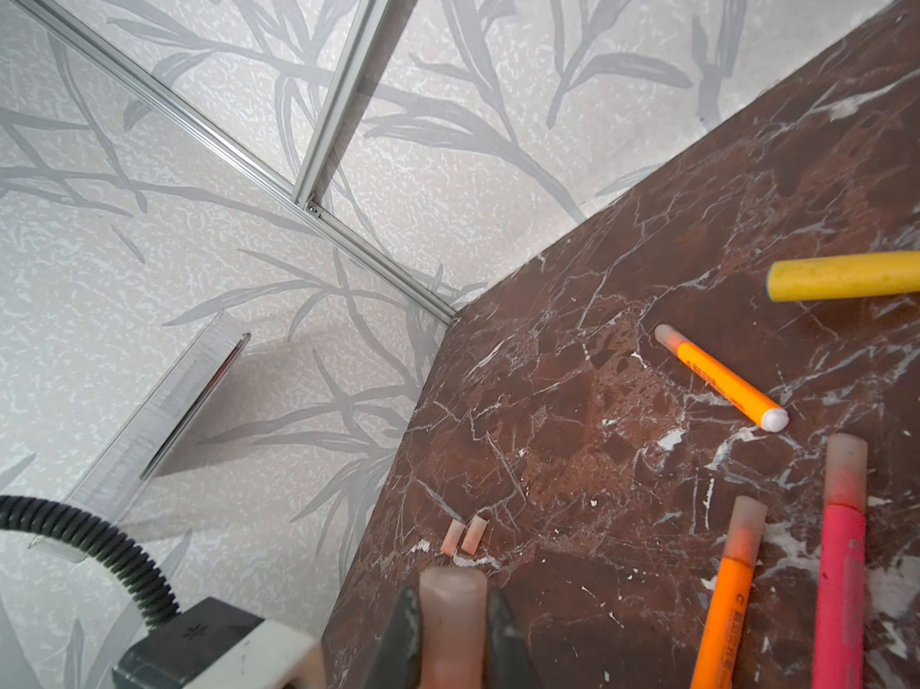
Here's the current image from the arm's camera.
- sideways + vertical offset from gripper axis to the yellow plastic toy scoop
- The planar move that aligns the end effector with the yellow plastic toy scoop is 0.249 m right and 0.030 m up.
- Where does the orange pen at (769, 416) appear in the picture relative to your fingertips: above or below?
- The orange pen at (769, 416) appears above the fingertips in the picture.
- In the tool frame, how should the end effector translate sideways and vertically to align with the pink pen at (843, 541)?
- The in-plane displacement from the gripper axis to the pink pen at (843, 541) amounts to 0.190 m right and 0.068 m down.
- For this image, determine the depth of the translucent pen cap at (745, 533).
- The depth of the translucent pen cap at (745, 533) is 0.232 m.
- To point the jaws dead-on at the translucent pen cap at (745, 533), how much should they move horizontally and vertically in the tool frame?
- To center the translucent pen cap at (745, 533) on the tool axis, the gripper moves 0.170 m right and 0.093 m down.
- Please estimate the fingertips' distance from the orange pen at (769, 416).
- The gap from the gripper tips to the orange pen at (769, 416) is around 0.254 m.
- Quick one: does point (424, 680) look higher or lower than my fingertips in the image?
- In the image, point (424, 680) appears lower than the fingertips.
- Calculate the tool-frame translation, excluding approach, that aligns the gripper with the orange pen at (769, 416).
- Aligning the claw with the orange pen at (769, 416) in gripper coordinates takes 0.200 m right and 0.049 m down.
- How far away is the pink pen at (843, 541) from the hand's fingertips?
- The gap from the gripper tips to the pink pen at (843, 541) is around 0.216 m.
